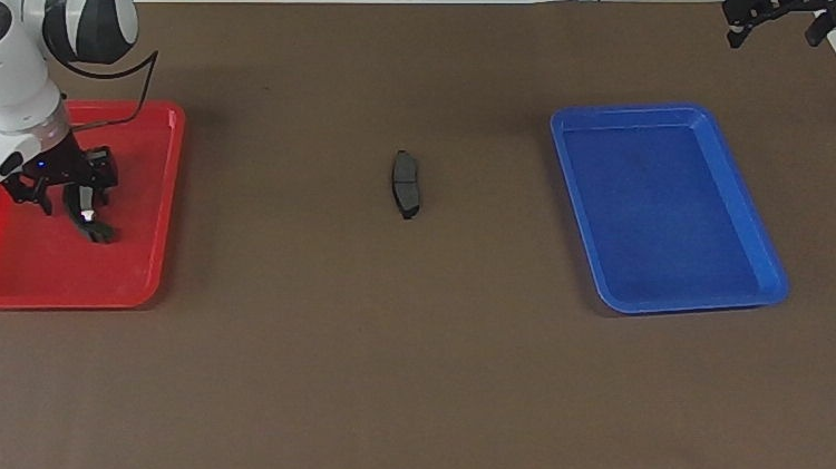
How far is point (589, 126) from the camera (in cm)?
108.0
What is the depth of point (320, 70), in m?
1.150
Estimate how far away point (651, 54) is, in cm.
118.1
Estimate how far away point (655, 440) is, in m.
0.821
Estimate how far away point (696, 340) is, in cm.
89.6
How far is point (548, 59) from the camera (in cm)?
117.3
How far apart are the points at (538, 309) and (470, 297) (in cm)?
9.1
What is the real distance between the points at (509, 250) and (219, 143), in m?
0.465
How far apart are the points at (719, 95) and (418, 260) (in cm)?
59.8
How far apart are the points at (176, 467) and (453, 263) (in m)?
0.431
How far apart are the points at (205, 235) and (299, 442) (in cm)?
30.9
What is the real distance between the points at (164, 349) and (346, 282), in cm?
25.0
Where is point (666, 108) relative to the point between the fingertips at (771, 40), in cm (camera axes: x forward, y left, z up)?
29.7, -1.3, -6.7
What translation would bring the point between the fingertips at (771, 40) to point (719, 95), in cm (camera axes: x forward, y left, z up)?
35.0, -12.6, -4.3
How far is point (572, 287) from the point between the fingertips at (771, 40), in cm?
39.6
